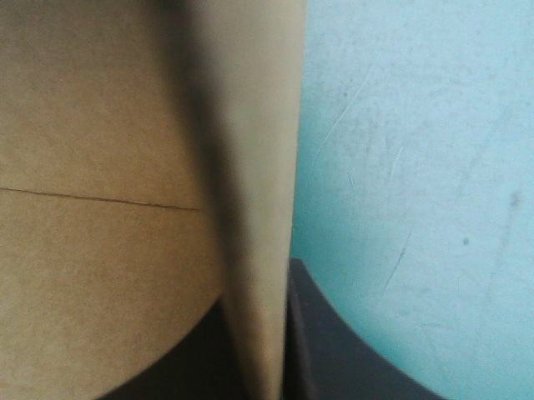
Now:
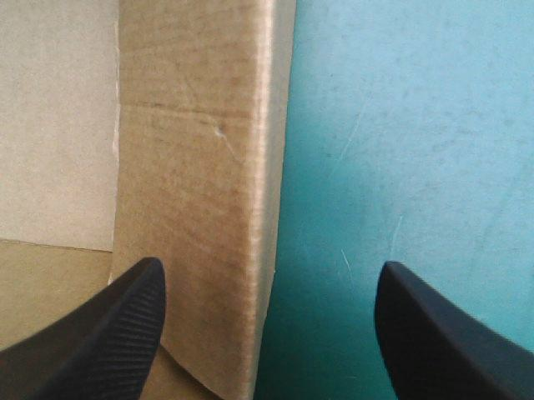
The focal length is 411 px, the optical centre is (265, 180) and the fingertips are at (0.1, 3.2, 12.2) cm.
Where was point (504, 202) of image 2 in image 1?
[487, 141]
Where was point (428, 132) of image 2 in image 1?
[426, 80]
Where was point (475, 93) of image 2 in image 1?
[465, 53]
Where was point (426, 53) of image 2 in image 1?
[428, 21]
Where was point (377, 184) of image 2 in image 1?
[383, 120]
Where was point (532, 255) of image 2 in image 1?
[509, 186]
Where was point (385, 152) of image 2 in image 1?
[391, 95]
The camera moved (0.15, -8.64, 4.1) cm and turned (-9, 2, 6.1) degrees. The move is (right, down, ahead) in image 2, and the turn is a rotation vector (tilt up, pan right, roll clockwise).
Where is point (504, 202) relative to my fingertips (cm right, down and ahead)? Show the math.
Same point in image 1: (487, 141)
Lens distortion: small
Corrected for the turn = (487, 141) rotated by (9, -2, -6.1) degrees = (467, 52)
Disparity in y = 52 − 202 = -150 px
Pixels from centre = 52 − 180 = -128 px
Depth = (focal length × move down − pixels from centre × move ahead) / disparity = (411 × (-8.64) − (-128) × 4.1) / (-150) = (-3551.04 − (-524.8)) / (-150) = -3026.24 / (-150) = 20.2 cm
Right of the camera ≈ 11.6 cm
Down from the camera ≈ 1.1 cm
Offset = (right, down, depth) − fingertips = (11.6, 1.1, 20.2) − (0.1, 3.2, 12.2) = (11.5, -2.1, 8.0) cm
Between the fingers? no
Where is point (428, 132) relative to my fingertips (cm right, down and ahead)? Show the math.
Same point in image 1: (426, 80)
Lens distortion: small
Corrected for the turn = (426, 80) rotated by (9, -2, -6.1) degrees = (403, -7)
Disparity in y = -7 − 132 = -139 px
Pixels from centre = -7 − 180 = -187 px
Depth = (focal length × move down − pixels from centre × move ahead) / disparity = (411 × (-8.64) − (-187) × 4.1) / (-139) = (-3551.04 − (-766.7)) / (-139) = -2784.34 / (-139) = 20.0 cm
Right of the camera = (x − centre x) × depth / focal length = (428 − 265) × 20.0 / 411 = 7.9 cm
Down from the camera = (y − centre y) × depth / focal length = (132 − 180) × 20.0 / 411 = -2.3 cm
Offset = (right, down, depth) − fingertips = (7.9, -2.3, 20.0) − (0.1, 3.2, 12.2) = (7.8, -5.5, 7.8) cm
Between the fingers? no
